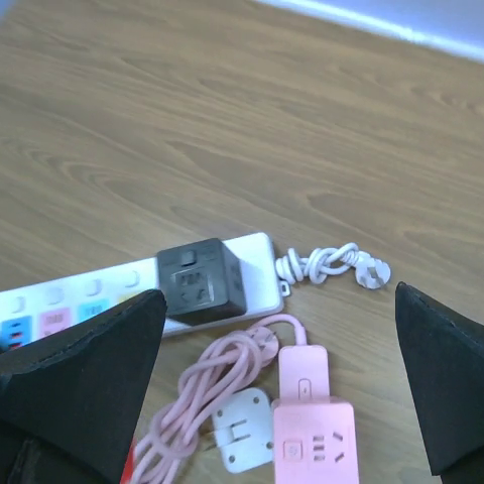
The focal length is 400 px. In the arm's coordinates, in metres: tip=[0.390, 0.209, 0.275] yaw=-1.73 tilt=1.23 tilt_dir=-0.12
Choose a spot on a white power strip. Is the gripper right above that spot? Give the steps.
White power strip: pixel (29, 313)
Spot straight below the gripper: (319, 352)
Error right in the image ~ -0.293 m
Error up in the image ~ 0.045 m
Image right, in the arm's axes = (cos(yaw), sin(yaw)) = (cos(-1.73), sin(-1.73)) = (-0.159, -0.987)
Image up, in the arm's axes = (-sin(yaw), cos(yaw)) = (0.987, -0.159)
Move = error right * image right + error up * image up = -0.293 * (-0.159, -0.987) + 0.045 * (0.987, -0.159) = (0.091, 0.282) m
Target = tip + move = (0.390, 0.209) + (0.091, 0.282) = (0.481, 0.491) m
Distance to move = sqrt(0.091**2 + 0.282**2) = 0.296 m
Lined up (within 0.02 m)? 0.296 >= 0.02, so no
